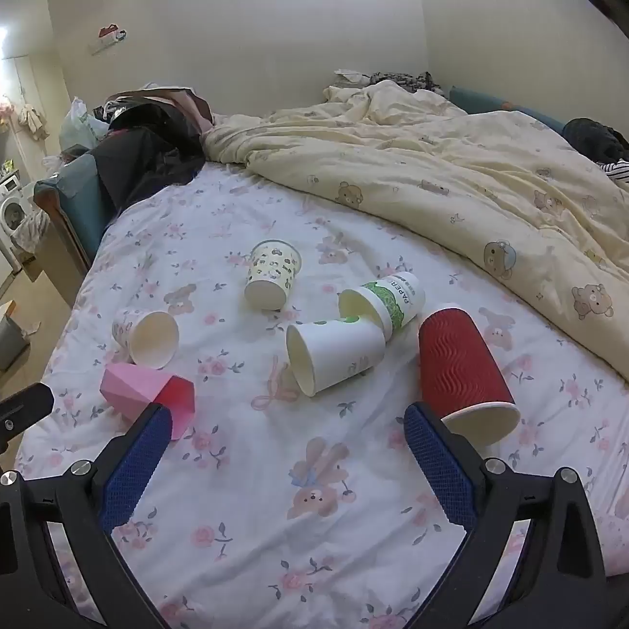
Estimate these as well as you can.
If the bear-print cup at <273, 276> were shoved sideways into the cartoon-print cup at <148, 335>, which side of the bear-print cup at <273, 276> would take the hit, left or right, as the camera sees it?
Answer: left
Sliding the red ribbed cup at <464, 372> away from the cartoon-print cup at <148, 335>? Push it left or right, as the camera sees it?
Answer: right
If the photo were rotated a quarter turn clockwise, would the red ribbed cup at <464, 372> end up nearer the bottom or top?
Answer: bottom
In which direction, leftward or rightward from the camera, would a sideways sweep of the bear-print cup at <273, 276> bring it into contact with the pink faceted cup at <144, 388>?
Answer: leftward
